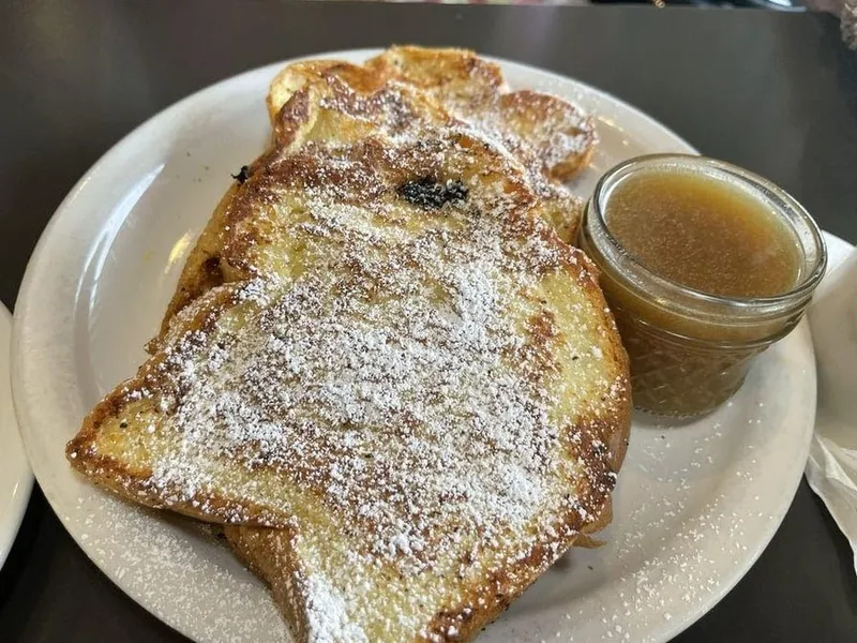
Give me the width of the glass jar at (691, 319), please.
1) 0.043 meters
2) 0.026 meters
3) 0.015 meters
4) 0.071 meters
4)
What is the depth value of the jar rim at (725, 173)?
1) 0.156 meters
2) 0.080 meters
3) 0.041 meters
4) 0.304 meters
4)
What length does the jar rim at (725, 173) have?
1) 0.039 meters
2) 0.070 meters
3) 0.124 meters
2)
